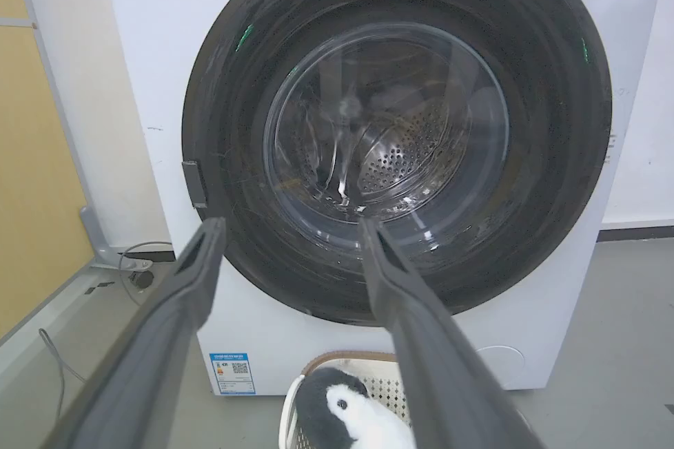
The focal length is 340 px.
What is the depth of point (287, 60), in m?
0.392
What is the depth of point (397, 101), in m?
0.436
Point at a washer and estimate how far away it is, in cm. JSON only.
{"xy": [406, 98], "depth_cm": 43.3}
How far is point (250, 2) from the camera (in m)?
0.340
